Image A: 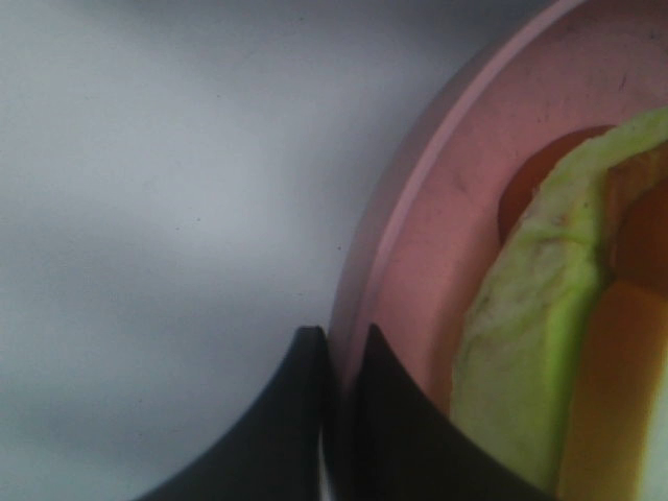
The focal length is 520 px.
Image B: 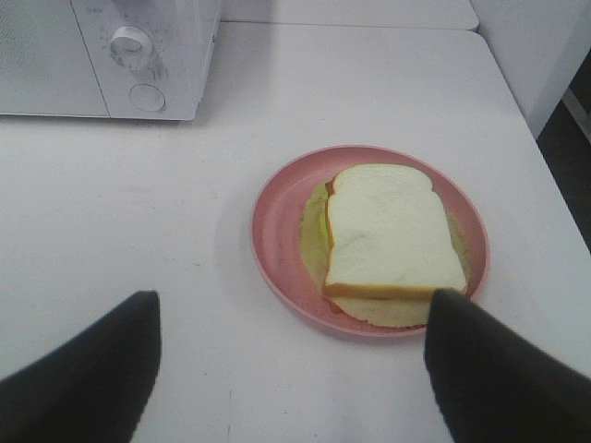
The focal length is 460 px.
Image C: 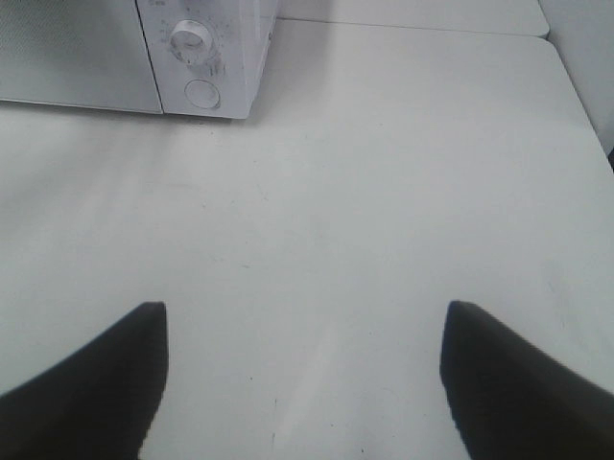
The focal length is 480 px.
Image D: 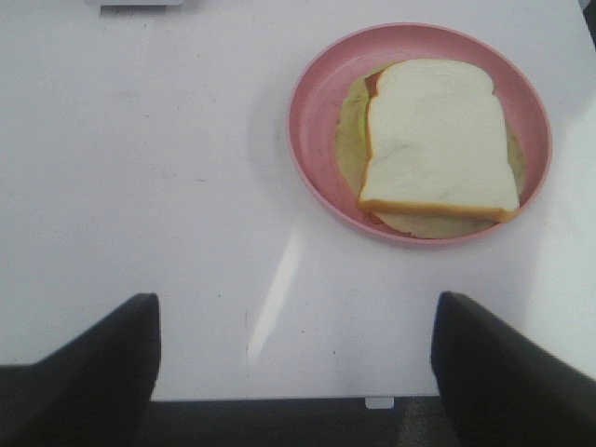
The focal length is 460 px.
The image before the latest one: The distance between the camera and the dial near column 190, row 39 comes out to 43.3 cm.
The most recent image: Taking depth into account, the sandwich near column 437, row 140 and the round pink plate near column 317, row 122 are 10.7 cm apart.
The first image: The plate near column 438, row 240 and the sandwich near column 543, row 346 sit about 3.6 cm from each other.
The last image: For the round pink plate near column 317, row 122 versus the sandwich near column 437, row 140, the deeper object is the round pink plate.
